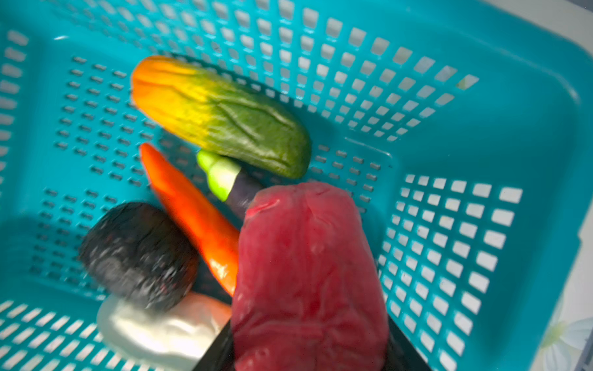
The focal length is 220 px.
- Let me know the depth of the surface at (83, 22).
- About 6 inches.
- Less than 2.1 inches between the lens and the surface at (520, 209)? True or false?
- False.
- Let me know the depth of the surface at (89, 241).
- About 5 inches.
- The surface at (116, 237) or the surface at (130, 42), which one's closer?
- The surface at (116, 237).
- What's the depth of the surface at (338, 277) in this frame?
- About 3 inches.
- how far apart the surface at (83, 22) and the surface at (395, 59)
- About 8 inches.
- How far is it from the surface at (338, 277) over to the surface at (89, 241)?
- About 6 inches.
